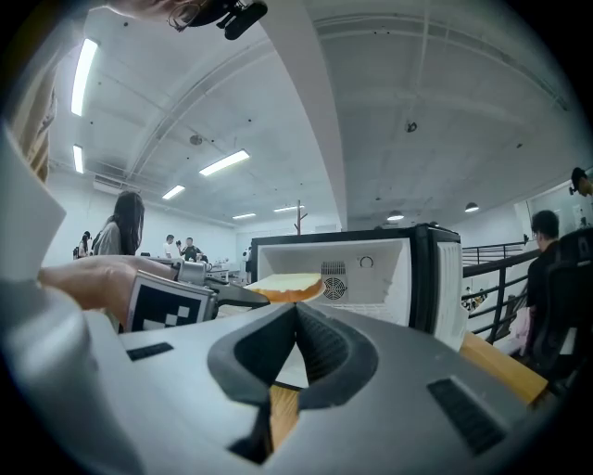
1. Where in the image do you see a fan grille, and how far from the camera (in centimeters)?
(x=333, y=289), 46 centimetres
